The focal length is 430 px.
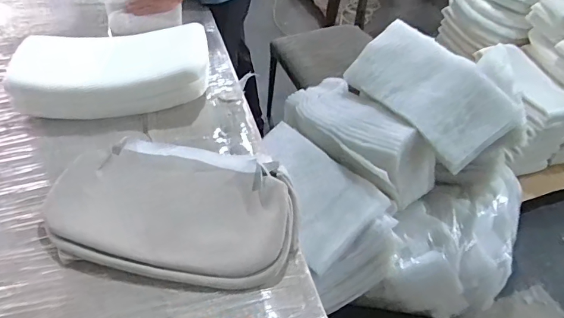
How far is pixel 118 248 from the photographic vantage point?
77.1cm

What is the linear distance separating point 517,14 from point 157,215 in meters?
1.71

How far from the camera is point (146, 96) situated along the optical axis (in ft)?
3.20

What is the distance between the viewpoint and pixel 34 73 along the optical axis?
941mm

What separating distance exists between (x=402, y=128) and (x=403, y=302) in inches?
21.60

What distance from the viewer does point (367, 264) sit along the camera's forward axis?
127.7 centimetres

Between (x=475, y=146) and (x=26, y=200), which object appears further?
(x=475, y=146)

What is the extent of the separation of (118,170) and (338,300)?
79.4cm

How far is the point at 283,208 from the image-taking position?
79.4 centimetres

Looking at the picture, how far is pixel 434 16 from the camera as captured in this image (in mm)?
2352

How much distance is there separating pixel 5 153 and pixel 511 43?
75.50 inches

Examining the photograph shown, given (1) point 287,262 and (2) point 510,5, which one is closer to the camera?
(1) point 287,262

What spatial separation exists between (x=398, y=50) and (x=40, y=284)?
43.41 inches

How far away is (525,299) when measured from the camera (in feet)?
4.90

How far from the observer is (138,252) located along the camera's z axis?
0.77 metres

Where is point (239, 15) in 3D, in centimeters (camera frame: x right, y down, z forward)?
(-15.5, -52.4, 156.4)

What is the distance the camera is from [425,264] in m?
1.28

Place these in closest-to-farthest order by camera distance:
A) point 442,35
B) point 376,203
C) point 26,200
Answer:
point 26,200
point 376,203
point 442,35

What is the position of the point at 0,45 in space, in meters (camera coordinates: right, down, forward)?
(-0.794, -0.319, 1.208)

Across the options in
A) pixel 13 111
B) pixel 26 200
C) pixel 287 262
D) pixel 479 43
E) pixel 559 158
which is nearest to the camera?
pixel 287 262

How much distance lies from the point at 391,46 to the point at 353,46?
0.25 m

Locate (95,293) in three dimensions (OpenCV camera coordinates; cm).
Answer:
(-31.0, 22.3, 71.2)

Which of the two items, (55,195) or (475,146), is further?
(475,146)
